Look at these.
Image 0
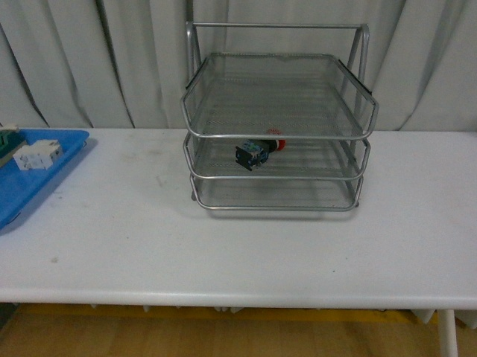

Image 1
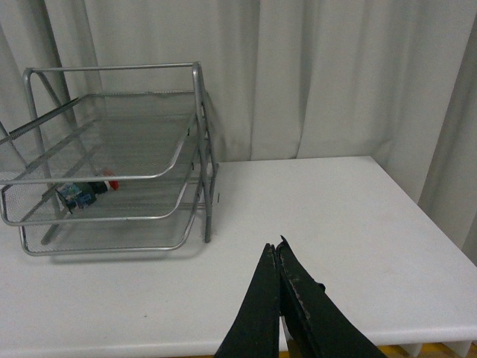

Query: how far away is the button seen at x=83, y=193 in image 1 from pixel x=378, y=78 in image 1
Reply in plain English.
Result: The distance of pixel x=378, y=78 in image 1 from the button seen at x=83, y=193 in image 1 is about 62.1 cm.
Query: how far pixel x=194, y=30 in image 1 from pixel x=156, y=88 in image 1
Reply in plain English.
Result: The distance of pixel x=194, y=30 in image 1 from pixel x=156, y=88 in image 1 is about 14.2 cm.
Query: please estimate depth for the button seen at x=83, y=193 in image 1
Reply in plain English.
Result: The distance between the lens and the button seen at x=83, y=193 in image 1 is 43.4 cm.
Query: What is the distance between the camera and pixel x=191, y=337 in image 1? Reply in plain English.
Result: Looking through the camera, pixel x=191, y=337 in image 1 is about 35.6 cm away.
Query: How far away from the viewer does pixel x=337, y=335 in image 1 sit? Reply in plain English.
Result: The range from the camera to pixel x=337, y=335 in image 1 is 6.2 cm.
